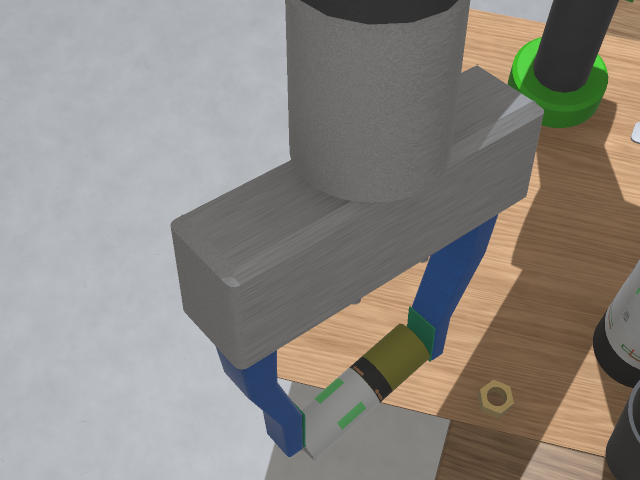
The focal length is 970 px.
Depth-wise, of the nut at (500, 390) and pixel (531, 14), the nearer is the nut at (500, 390).
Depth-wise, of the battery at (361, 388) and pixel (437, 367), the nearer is the battery at (361, 388).
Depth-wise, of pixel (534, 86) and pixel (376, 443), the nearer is pixel (534, 86).
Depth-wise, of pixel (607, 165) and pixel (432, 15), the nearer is pixel (432, 15).
